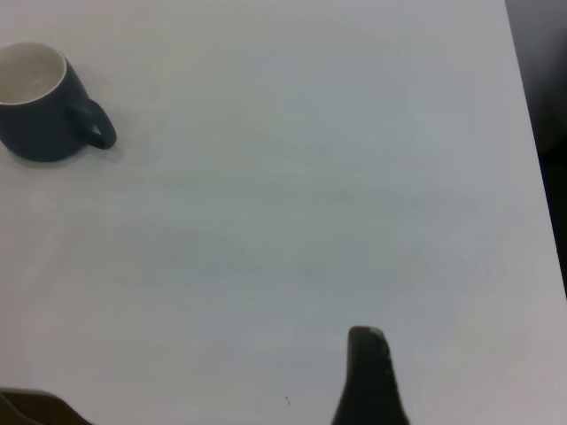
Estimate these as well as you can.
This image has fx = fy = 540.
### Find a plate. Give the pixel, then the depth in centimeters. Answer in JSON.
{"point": null, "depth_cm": null}

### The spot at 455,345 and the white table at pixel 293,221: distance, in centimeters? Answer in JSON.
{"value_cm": 18.5}

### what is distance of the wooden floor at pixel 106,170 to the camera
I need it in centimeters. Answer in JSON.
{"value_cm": null}

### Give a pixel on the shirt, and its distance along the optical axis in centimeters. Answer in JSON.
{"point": null, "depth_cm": null}

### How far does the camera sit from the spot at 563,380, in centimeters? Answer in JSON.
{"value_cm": 46.0}

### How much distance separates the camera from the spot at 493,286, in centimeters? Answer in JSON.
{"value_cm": 50.0}

